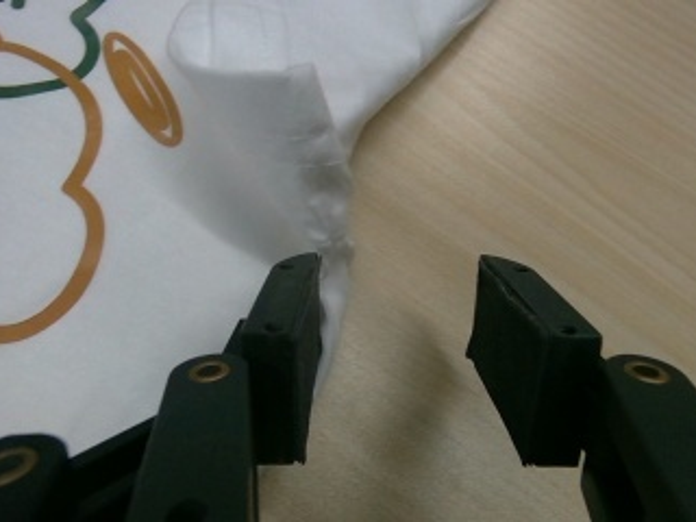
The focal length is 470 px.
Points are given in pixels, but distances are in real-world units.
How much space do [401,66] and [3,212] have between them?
120mm

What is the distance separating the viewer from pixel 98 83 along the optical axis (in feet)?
0.432

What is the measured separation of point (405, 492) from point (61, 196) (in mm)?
107

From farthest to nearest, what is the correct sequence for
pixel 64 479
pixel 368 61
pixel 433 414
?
pixel 368 61 → pixel 433 414 → pixel 64 479

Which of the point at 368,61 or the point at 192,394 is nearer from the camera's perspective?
the point at 192,394

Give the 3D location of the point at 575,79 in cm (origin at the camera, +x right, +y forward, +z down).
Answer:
(8.8, 18.2, -7.1)

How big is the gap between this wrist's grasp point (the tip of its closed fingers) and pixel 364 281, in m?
0.015

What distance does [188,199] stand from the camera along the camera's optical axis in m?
0.123

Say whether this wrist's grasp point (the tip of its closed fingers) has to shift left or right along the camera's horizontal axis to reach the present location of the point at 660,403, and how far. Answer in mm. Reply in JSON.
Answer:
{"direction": "right", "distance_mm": 30}

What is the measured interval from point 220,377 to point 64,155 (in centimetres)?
8.7

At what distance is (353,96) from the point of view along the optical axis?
14.6 centimetres

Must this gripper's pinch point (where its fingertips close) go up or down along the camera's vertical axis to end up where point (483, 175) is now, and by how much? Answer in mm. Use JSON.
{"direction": "up", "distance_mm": 34}

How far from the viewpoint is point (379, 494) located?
0.343 feet

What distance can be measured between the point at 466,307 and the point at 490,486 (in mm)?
44

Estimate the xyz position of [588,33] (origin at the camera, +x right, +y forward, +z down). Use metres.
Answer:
(0.101, 0.196, -0.096)

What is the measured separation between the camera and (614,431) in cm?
6.1

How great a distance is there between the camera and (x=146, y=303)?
0.110 m

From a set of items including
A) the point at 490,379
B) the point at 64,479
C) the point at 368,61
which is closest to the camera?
the point at 64,479

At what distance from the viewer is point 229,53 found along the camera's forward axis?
139mm

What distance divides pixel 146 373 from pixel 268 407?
0.048 metres

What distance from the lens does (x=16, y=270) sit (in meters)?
0.105

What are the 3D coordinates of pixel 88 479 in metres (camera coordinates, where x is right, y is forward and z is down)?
(-0.032, 0.059, 0.027)

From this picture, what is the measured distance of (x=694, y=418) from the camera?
0.186ft

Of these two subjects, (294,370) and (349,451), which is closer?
(294,370)

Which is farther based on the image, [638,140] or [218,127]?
[638,140]

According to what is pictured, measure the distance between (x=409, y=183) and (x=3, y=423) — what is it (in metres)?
0.114

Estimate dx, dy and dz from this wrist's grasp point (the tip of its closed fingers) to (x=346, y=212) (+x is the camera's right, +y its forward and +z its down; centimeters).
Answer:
(-1.0, 1.6, -2.0)
